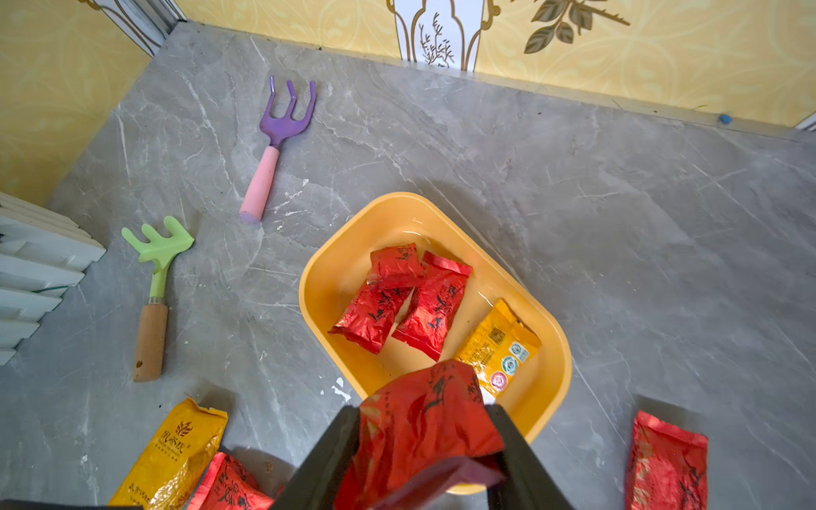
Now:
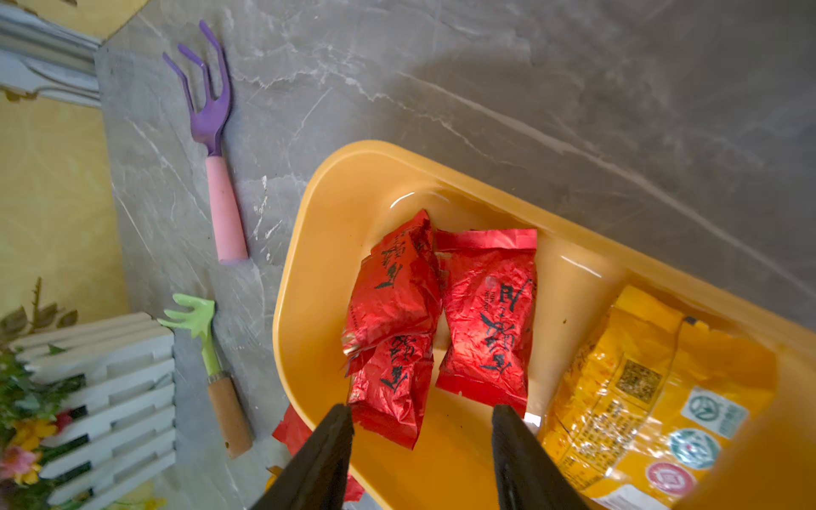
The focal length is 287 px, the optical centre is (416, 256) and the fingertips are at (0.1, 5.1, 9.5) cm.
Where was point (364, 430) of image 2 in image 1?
[346, 340]
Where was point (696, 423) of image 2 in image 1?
[512, 354]
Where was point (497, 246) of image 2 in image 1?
[451, 269]
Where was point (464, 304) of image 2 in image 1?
[430, 288]
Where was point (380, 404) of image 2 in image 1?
[360, 329]
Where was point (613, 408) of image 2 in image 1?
[484, 345]
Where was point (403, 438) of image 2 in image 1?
[371, 348]
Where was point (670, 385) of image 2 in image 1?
[507, 338]
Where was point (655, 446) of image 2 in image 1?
[496, 363]
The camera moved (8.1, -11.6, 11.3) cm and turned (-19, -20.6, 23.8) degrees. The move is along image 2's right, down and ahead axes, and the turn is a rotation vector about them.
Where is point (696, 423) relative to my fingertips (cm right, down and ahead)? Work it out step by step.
In image 1: (512, 354)
Lens distortion: small
With the camera's turn undone = (512, 354) rotated by (19, 20.6, -23.8) degrees = (660, 188)
Disparity in y = 188 − 423 = -235 px
Pixels from centre = 188 − 256 = -68 px
Depth = (focal length × move down − pixels from centre × move ahead) ÷ disparity = (287 × (-11.6) − (-68) × 11.3) ÷ (-235) = (-3329.2 − (-768.4)) ÷ (-235) = -2560.8 ÷ (-235) = 10.9 cm
Right of the camera ≈ 10.6 cm
Down from the camera ≈ 6.0 cm
Offset = (right, down, depth) − fingertips = (10.6, 6.0, 10.9) − (0.1, 5.1, 9.5) = (10.5, 0.9, 1.4) cm
Would closing now pinch that exact spot? no
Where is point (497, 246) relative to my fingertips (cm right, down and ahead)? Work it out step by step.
In image 1: (451, 269)
Lens distortion: small
With the camera's turn undone = (451, 269) rotated by (19, 20.6, -23.8) degrees = (549, 126)
Disparity in y = 126 − 246 = -120 px
Pixels from centre = 126 − 256 = -130 px
Depth = (focal length × move down − pixels from centre × move ahead) ÷ disparity = (287 × (-11.6) − (-130) × 11.3) ÷ (-120) = (-3329.2 − (-1469)) ÷ (-120) = -1860.2 ÷ (-120) = 15.5 cm
Right of the camera = (x − centre x) × depth ÷ focal length = (497 − 416) × 15.5 ÷ 287 = 4.4 cm
Down from the camera = (y − centre y) × depth ÷ focal length = (246 − 256) × 15.5 ÷ 287 = -0.5 cm
Offset = (right, down, depth) − fingertips = (4.4, -0.5, 15.5) − (0.1, 5.1, 9.5) = (4.3, -5.6, 6.0) cm
Would closing now pinch that exact spot? no
